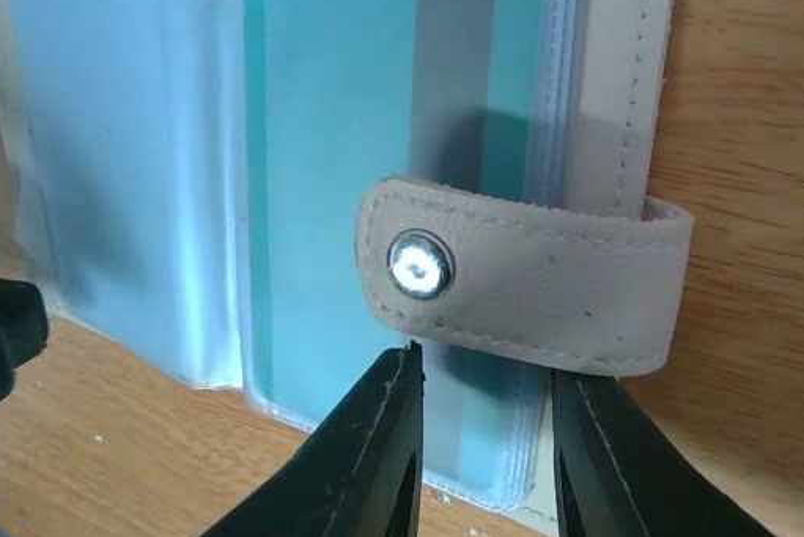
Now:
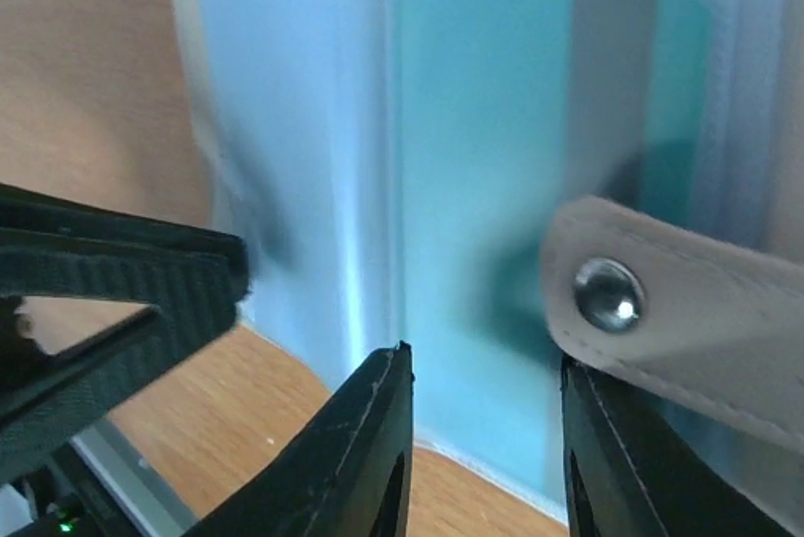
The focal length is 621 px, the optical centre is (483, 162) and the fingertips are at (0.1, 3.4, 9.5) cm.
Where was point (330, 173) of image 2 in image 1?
[161, 160]
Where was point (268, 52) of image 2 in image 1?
[82, 20]
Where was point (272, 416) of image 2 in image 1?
[100, 411]
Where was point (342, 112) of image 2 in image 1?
[166, 83]
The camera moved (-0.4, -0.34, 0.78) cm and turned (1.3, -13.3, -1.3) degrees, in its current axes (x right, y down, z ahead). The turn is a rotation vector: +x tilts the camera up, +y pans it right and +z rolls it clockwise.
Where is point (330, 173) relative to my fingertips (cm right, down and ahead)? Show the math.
Same point in image 1: (161, 160)
Lens distortion: small
Without the rotation = (161, 160) rotated by (-1.3, 13.3, 1.3) degrees = (327, 169)
Shift in y = 169 - 173 = -4 px, too small to triangulate
Depth ≈ 12.5 cm
Right of the camera = (x - centre x) · depth / focal length = (330 - 483) · 12.5 / 621 = -3.1 cm
Down from the camera = (y - centre y) · depth / focal length = (173 - 162) · 12.5 / 621 = 0.2 cm
Offset = (right, down, depth) - fingertips = (-3.1, 0.2, 12.5) - (0.1, 3.4, 9.5) = (-3.2, -3.2, 3.0) cm
Is that point where the fingertips would close? no
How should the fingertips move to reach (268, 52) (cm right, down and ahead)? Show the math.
Same point in image 1: (82, 20)
Lens distortion: small
Without the rotation = (82, 20) rotated by (-1.3, 13.3, 1.3) degrees = (266, 43)
Shift in y = 43 - 52 = -9 px, too small to triangulate
Depth ≈ 13.0 cm
Right of the camera = (x - centre x) · depth / focal length = (268 - 483) · 13.0 / 621 = -4.5 cm
Down from the camera = (y - centre y) · depth / focal length = (52 - 162) · 13.0 / 621 = -2.3 cm
Offset = (right, down, depth) - fingertips = (-4.5, -2.3, 13.0) - (0.1, 3.4, 9.5) = (-4.6, -5.7, 3.5) cm
Is that point where the fingertips would close? no
